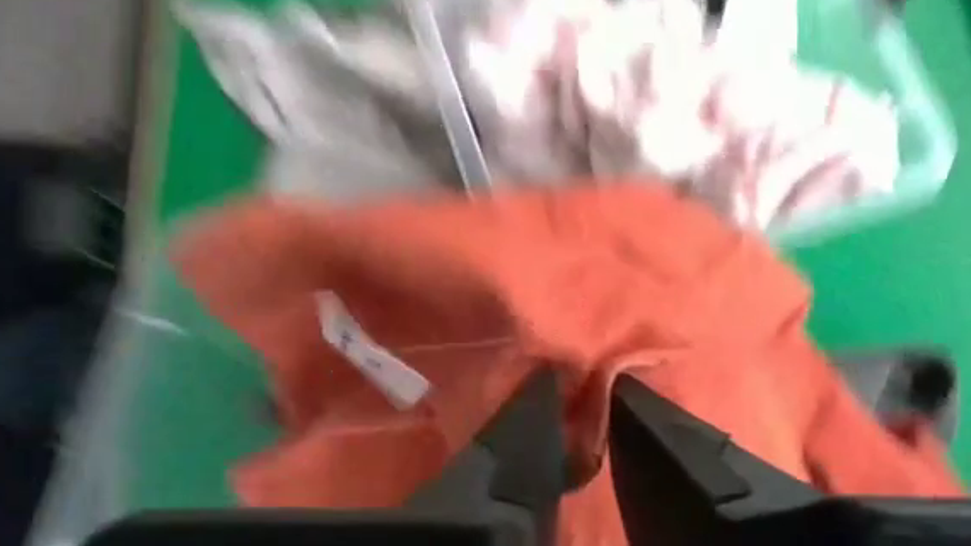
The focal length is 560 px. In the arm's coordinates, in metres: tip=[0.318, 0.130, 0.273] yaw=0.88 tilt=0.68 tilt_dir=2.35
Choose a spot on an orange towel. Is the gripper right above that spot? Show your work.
Orange towel: at (442, 263)
Going straight down, the gripper lands at: (512, 453)
Error right in the image ≈ -0.030 m
Error up in the image ≈ 0.028 m
Image right, in the arm's axes = (cos(yaw), sin(yaw)) = (cos(0.88), sin(0.88)) = (0.637, 0.771)
Image up, in the arm's axes = (-sin(yaw), cos(yaw)) = (-0.771, 0.637)
Move = error right × image right + error up × image up = -0.030 × (0.637, 0.771) + 0.028 × (-0.771, 0.637) = (-0.041, -0.005) m
Goal = tip + move = (0.318, 0.130) + (-0.041, -0.005) = (0.277, 0.125) m
Distance to move = √((-0.041)² + (-0.005)²) = 0.041 m
Lined up (within 0.02 m)? 0.041 ≥ 0.02, so no
